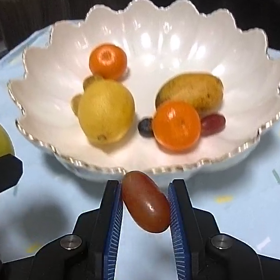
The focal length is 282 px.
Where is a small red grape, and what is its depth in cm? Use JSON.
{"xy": [146, 207], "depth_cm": 11.0}
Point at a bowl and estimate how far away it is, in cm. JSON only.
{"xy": [268, 73], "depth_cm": 27.5}
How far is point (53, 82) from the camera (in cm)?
32.0
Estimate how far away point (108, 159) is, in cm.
26.2
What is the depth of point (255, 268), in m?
0.07
